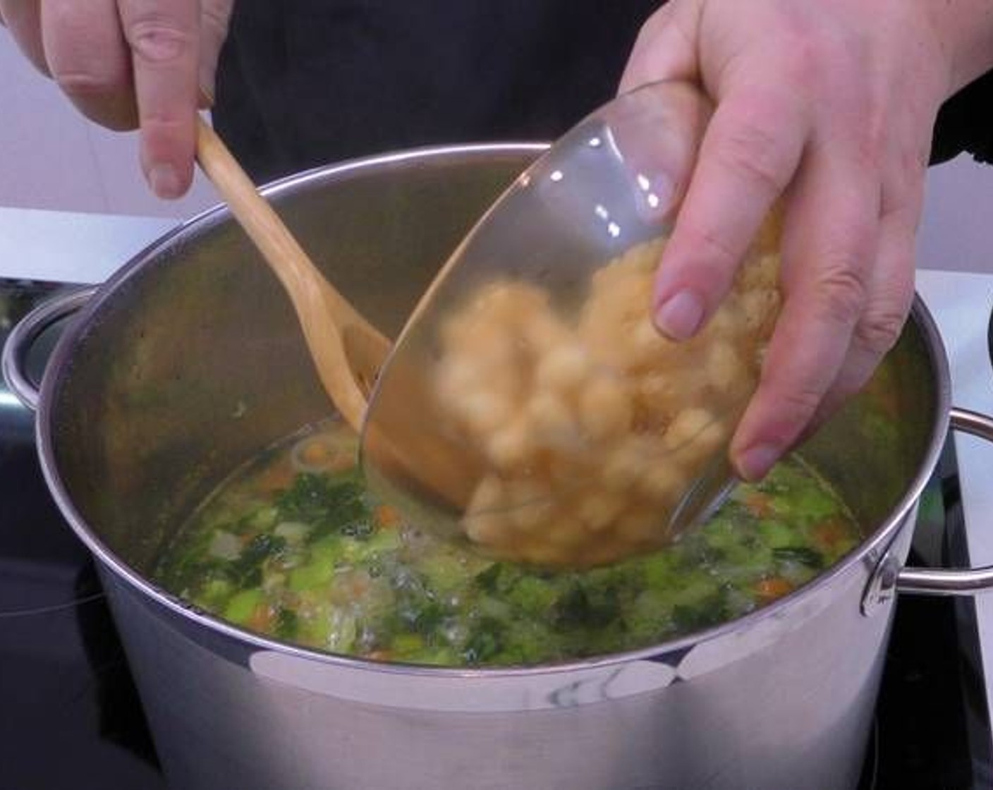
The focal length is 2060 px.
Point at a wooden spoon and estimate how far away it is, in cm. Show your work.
Pixel: (304, 286)
Edges: (199, 118), (360, 428)
Size in the image = sqrt((360 - 199)**2 + (428 - 118)**2) = 349 px
Actual size ~ 11.0 cm
Depth = focal length * actual size / size in the image = 2060 * 11.0 / 349 = 64.9 cm
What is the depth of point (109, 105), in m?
0.64
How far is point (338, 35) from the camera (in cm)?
86.2
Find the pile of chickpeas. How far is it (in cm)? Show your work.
Pixel: (595, 406)
Edges: (464, 517), (776, 275)
Size in the image = sqrt((776 - 464)**2 + (517 - 275)**2) = 395 px
Actual size ~ 10.6 cm
Depth = focal length * actual size / size in the image = 2060 * 10.6 / 395 = 55.3 cm
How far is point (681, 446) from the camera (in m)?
0.56
